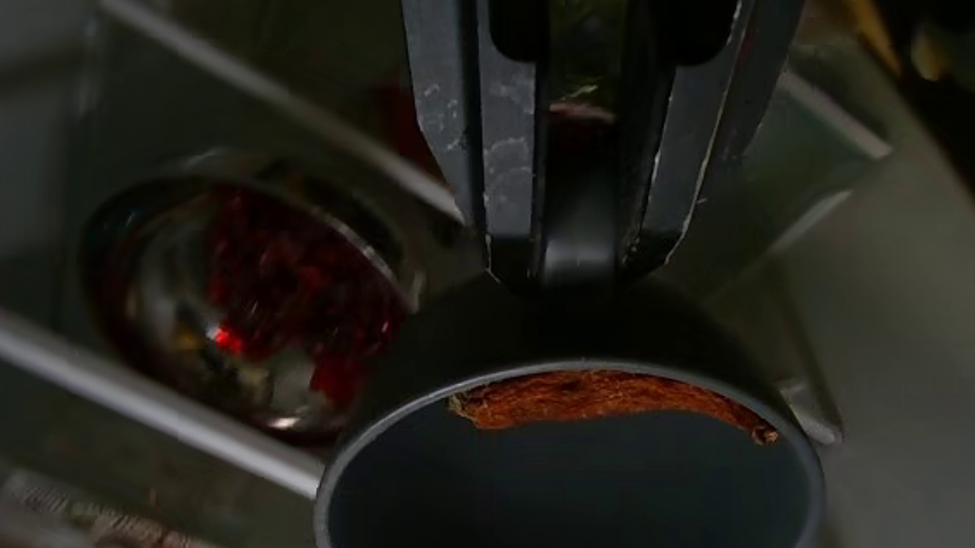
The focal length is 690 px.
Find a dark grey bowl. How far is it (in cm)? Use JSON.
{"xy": [600, 531], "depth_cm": 18.8}
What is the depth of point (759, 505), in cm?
15.2
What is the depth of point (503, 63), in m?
0.066
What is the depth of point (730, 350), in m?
0.115
